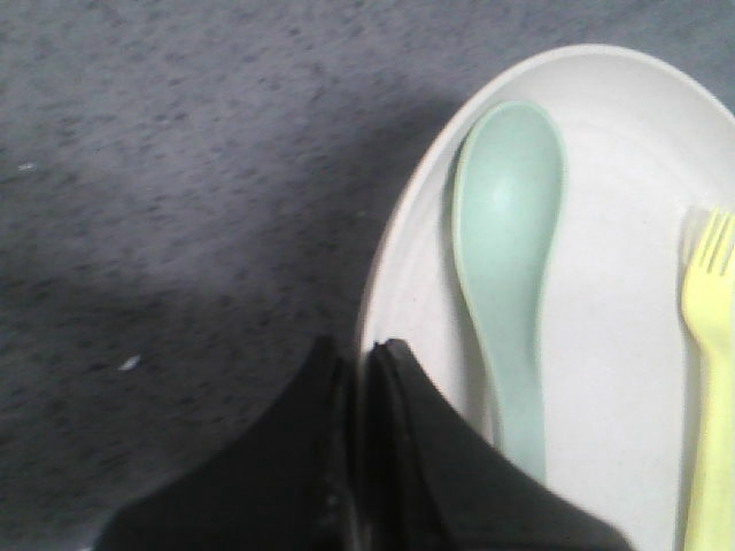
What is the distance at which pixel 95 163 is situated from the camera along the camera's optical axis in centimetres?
16.0

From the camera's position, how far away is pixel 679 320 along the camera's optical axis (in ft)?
0.71

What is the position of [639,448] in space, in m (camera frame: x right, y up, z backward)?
(0.093, -0.068, -0.196)

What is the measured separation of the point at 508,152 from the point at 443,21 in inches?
3.95

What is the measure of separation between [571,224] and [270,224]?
0.10 m

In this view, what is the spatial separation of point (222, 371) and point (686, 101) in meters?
0.18

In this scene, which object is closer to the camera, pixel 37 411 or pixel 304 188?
pixel 37 411

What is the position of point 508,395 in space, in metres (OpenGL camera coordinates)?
(0.042, -0.044, -0.170)

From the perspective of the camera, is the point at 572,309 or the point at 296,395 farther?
the point at 572,309

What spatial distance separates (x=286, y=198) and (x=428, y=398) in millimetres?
111

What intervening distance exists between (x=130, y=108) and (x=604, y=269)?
16.4 cm

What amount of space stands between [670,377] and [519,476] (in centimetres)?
16.5

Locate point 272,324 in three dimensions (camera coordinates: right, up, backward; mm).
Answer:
(-30, -24, -179)

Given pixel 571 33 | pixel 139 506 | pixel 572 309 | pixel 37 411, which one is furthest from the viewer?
pixel 571 33

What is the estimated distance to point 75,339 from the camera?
0.492 feet

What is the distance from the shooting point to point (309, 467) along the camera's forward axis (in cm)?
7.0

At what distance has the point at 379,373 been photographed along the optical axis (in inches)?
4.21

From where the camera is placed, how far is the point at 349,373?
0.12m

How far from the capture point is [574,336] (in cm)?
18.9

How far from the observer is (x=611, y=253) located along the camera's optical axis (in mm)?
201

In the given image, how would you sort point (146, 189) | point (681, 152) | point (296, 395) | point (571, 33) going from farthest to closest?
point (571, 33) > point (681, 152) > point (146, 189) > point (296, 395)

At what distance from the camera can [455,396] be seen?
159mm

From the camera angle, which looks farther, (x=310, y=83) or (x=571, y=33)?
(x=571, y=33)
